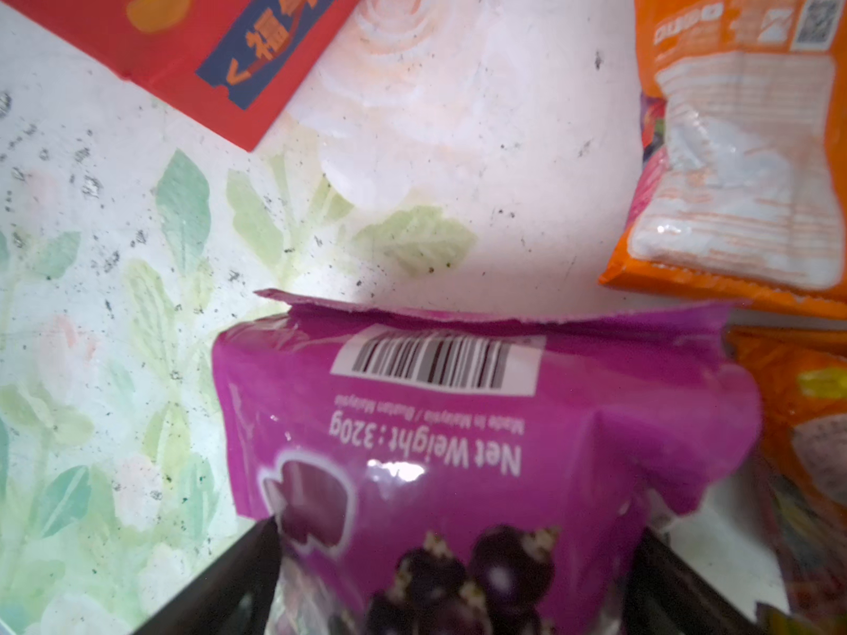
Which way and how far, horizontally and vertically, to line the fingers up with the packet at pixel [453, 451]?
Slide 0.2 centimeters right and 4.1 centimeters up.

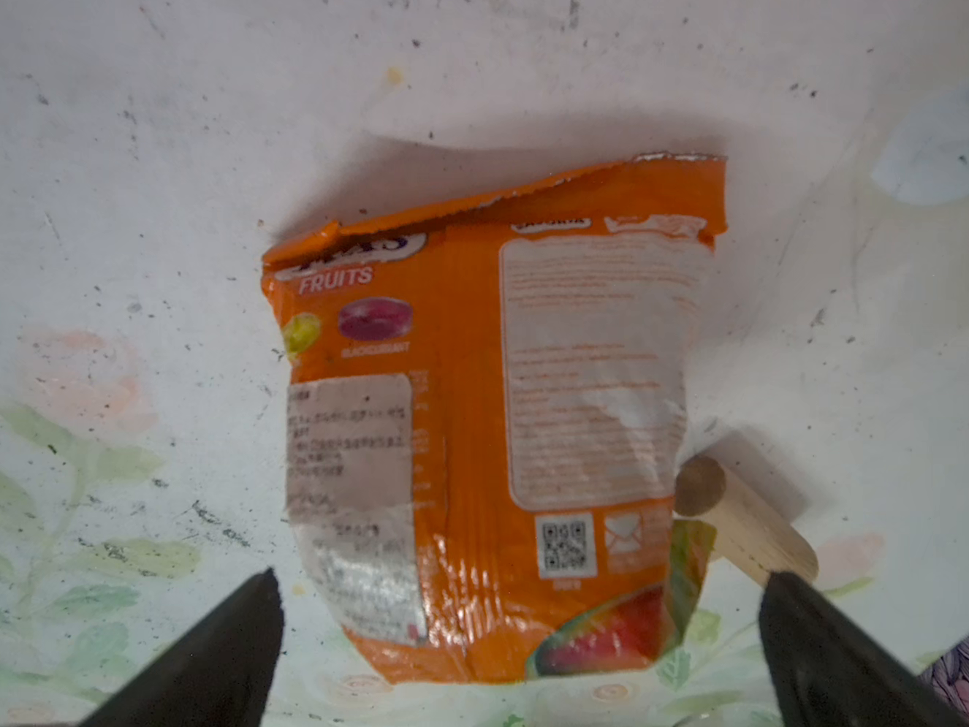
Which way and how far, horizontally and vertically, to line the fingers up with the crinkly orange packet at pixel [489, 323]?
Slide 0.6 centimeters left and 3.6 centimeters up.

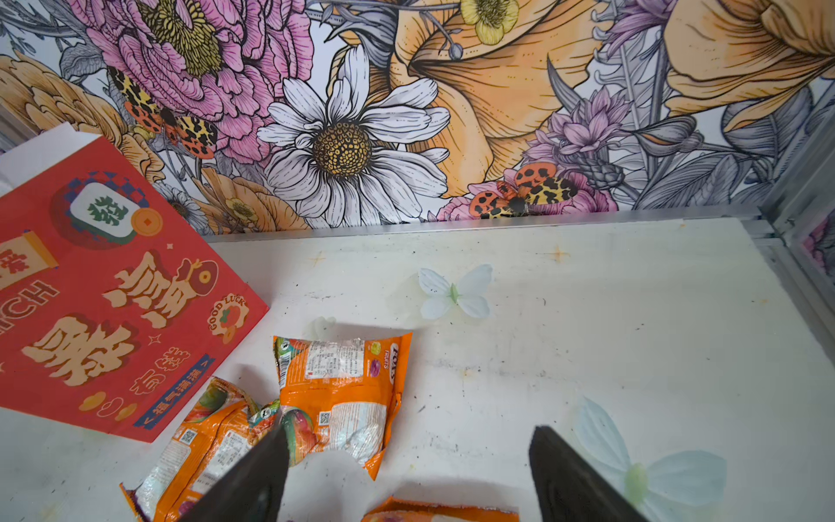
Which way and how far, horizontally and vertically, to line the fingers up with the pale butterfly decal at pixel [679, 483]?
Slide 21.7 centimeters right and 15.2 centimeters down.

